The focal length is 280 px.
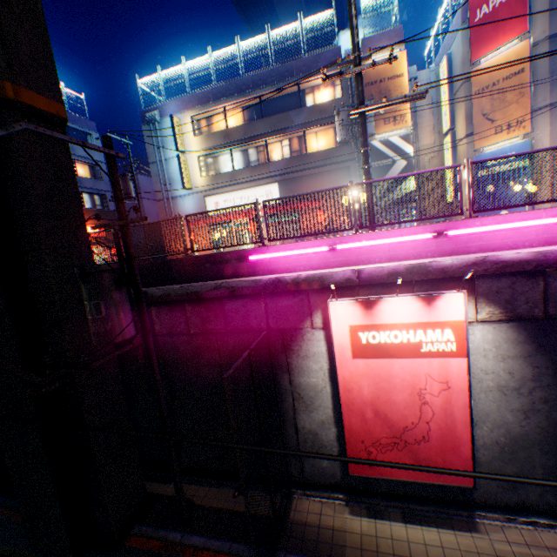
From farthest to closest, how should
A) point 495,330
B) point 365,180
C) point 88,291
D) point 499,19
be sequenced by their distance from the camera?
1. point 499,19
2. point 365,180
3. point 495,330
4. point 88,291

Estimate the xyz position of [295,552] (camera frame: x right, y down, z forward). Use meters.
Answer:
(0.39, 6.37, 6.48)

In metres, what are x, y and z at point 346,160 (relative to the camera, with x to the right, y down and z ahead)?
(4.60, -7.94, 18.75)

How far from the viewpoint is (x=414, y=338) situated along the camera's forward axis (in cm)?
587

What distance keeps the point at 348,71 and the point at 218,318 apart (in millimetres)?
7262

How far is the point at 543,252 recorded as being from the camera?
5.41 meters

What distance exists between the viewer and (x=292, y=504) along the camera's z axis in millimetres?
7656

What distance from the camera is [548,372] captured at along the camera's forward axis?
19.4 ft

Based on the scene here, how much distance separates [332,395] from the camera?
730cm

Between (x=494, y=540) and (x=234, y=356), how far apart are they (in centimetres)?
723

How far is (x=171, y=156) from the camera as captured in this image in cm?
2217

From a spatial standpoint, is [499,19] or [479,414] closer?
[479,414]

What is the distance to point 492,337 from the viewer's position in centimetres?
606

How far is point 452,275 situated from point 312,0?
38.1 m

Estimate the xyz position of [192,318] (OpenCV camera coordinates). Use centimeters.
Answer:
(-246, 114, 801)

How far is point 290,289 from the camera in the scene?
692 centimetres

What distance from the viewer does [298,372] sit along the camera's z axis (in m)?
7.46

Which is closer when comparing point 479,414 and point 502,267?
point 502,267

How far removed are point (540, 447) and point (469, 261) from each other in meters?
4.52

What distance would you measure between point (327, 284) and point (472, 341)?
340cm

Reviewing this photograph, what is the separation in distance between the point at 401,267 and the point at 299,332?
2.92 m

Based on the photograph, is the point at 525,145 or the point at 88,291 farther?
the point at 525,145

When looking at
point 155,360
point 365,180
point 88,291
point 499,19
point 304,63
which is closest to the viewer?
point 88,291
